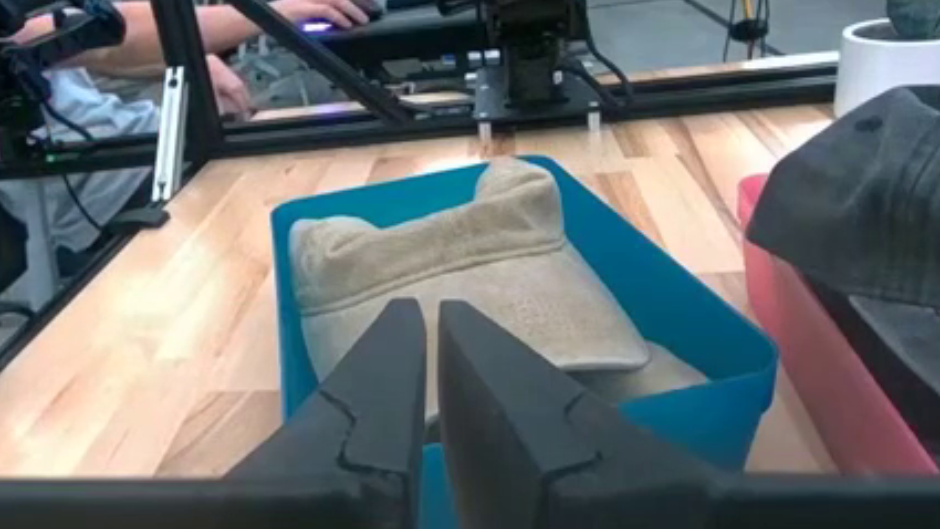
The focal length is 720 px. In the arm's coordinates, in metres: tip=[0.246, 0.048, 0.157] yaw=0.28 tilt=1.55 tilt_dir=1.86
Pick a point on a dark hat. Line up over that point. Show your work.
Dark hat: pixel (932, 226)
Where the gripper would land: below the image
Offset right in the image ≈ 0.197 m
Offset up in the image ≈ 0.158 m
Image right, in the arm's axes = (cos(yaw), sin(yaw)) = (cos(0.28), sin(0.28)) = (0.961, 0.276)
Image up, in the arm's axes = (-sin(yaw), cos(yaw)) = (-0.276, 0.961)
Move = offset right * image right + offset up * image up = 0.197 * (0.961, 0.276) + 0.158 * (-0.276, 0.961) = (0.146, 0.206) m
Goal = tip + move = (0.246, 0.048) + (0.146, 0.206) = (0.392, 0.254) m
Length of the move = sqrt(0.146^2 + 0.206^2) = 0.252 m
Lined up before the move (within 0.02 m)? 0.252 >= 0.02, so no
